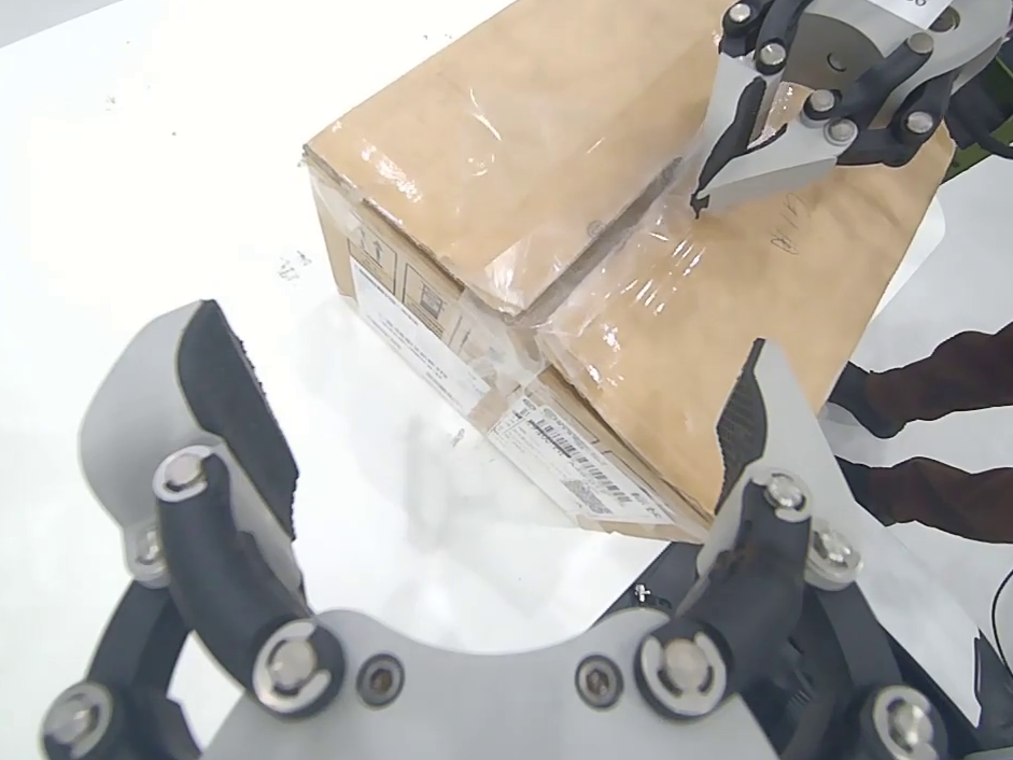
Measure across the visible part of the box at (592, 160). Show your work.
Actual size ≈ 23.9 cm
Opposite edges: (466, 35), (826, 394)
Size in pixels = √((826 - 466)² + (394 - 35)²) = 508 px
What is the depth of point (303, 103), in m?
0.413
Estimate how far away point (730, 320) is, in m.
0.223
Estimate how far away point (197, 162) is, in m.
0.380
